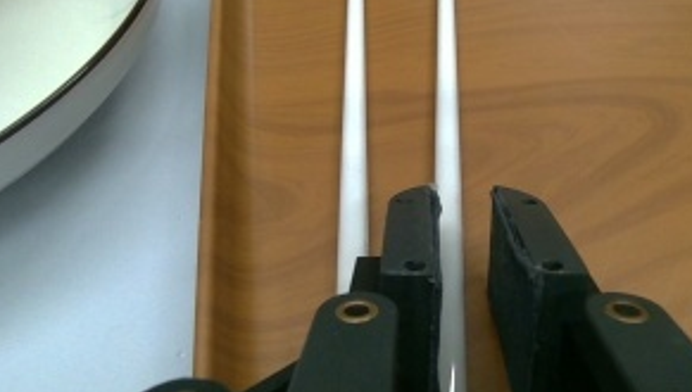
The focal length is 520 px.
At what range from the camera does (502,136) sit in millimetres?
131

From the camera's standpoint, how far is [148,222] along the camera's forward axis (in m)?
0.130

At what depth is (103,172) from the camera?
13.9 centimetres

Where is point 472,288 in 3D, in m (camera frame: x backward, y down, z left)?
(-0.095, 0.017, -0.024)

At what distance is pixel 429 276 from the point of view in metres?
0.073

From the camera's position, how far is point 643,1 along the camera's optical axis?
0.159 metres

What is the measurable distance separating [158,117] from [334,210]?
0.060 metres

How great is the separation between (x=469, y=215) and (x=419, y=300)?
0.036 metres

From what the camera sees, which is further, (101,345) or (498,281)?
(101,345)

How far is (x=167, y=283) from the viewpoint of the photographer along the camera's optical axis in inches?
4.71

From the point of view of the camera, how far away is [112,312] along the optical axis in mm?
117

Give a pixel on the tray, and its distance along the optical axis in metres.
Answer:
(676, 96), 0.135 metres

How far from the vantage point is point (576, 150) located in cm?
12.7

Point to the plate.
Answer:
[22, 84]

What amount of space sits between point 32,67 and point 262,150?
7.1 cm

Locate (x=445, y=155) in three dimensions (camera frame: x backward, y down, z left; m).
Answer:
(-0.126, -0.010, -0.025)

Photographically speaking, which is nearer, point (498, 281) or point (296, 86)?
point (498, 281)

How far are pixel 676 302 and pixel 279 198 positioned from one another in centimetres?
9.2

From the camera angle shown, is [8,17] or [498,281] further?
[8,17]
